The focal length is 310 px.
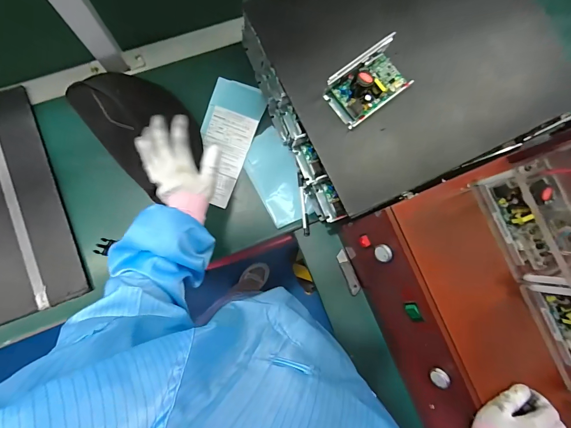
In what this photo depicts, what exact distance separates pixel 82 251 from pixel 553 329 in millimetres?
750

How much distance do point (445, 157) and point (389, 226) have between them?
15.2 cm

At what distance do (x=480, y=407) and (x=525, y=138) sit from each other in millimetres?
452

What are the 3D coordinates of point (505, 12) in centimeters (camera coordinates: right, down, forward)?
(37.8, -34.5, 53.2)

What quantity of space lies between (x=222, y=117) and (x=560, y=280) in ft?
1.838

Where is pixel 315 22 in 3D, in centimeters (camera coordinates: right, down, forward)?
(4.9, -31.7, 51.4)

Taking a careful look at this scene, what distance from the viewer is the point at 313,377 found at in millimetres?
270

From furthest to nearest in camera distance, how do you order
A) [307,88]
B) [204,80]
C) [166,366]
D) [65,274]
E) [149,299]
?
1. [204,80]
2. [65,274]
3. [307,88]
4. [149,299]
5. [166,366]

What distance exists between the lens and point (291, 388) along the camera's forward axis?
0.246 meters

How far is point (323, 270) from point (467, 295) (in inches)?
9.30

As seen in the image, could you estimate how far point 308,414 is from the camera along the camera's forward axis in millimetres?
221

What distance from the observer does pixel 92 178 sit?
0.575 metres

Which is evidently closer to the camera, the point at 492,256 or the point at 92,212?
the point at 492,256

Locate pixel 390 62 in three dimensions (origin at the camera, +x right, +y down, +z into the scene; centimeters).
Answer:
(16.6, -23.8, 48.9)

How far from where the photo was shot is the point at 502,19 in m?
0.530

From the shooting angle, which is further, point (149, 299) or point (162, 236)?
point (162, 236)

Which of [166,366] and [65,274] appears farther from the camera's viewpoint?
[65,274]

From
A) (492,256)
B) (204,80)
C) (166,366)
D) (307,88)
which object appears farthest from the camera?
(204,80)

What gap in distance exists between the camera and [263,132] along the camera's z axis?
1.965 feet

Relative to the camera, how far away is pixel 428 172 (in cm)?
49.1

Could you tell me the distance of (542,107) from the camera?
19.78 inches

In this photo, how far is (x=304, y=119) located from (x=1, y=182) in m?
0.548

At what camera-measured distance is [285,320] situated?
38.6 cm
